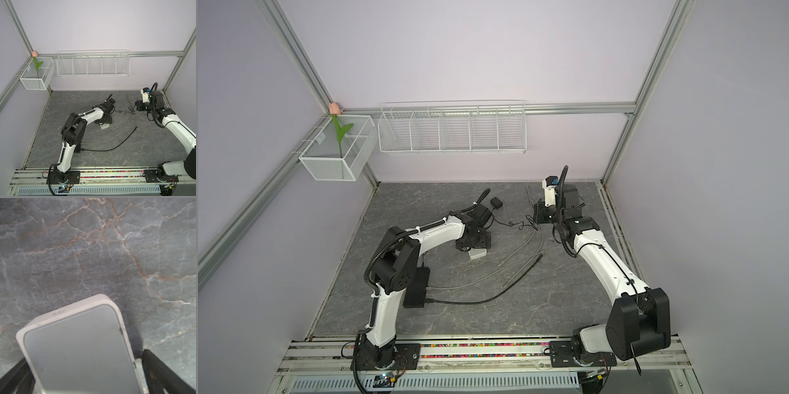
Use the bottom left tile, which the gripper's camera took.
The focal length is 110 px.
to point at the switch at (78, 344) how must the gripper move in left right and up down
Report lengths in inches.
0.2 to the left, 1.1 up

